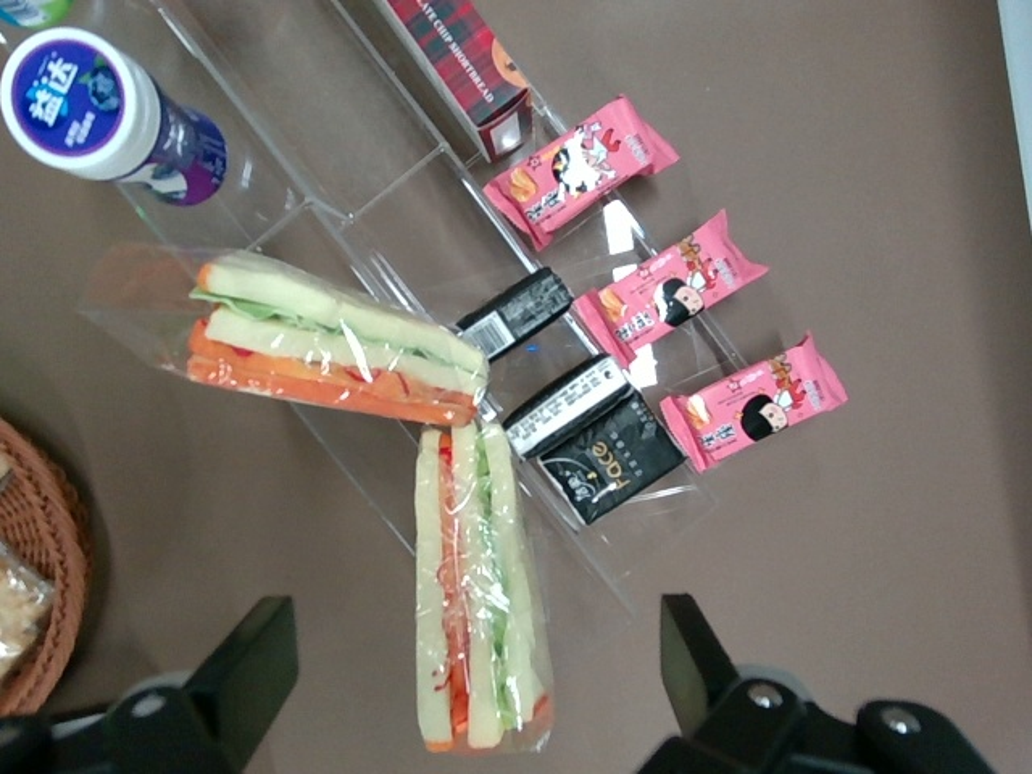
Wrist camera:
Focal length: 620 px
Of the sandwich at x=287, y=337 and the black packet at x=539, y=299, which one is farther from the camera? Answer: black packet
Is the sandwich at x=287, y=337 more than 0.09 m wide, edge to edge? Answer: No.
